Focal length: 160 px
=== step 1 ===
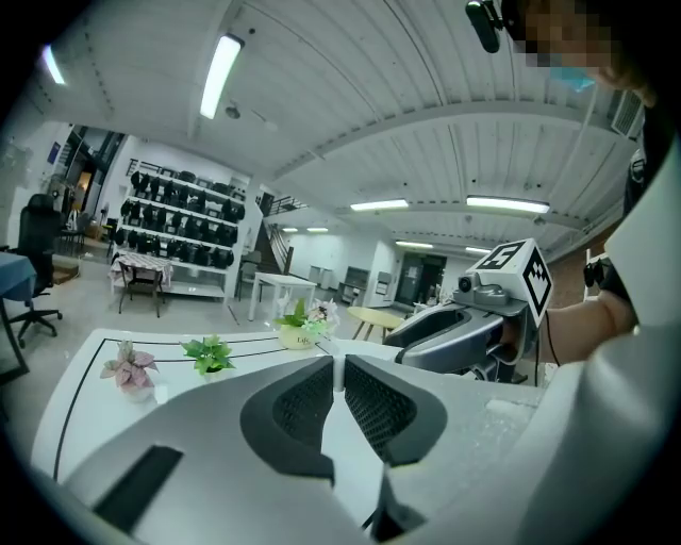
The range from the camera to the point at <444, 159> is 1.7 m.
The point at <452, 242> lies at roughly 4.1 m from the camera.
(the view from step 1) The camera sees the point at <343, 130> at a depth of 1.7 m.
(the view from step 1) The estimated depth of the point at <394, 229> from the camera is 5.1 m.
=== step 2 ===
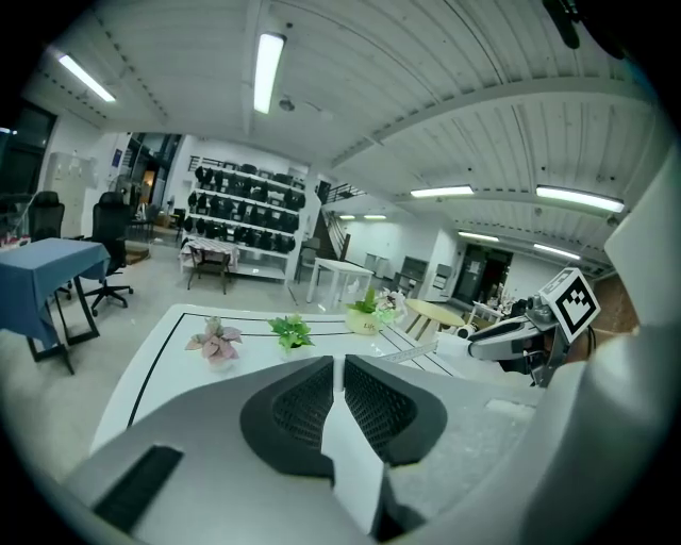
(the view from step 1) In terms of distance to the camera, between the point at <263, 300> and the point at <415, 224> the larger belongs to the point at <415, 224>.
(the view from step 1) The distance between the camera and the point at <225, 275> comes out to 2.8 m.
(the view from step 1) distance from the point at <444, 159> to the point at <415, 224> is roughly 2.6 m
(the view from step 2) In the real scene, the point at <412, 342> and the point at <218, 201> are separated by 3.1 m, point to point.
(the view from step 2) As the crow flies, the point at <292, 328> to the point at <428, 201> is 4.4 m.
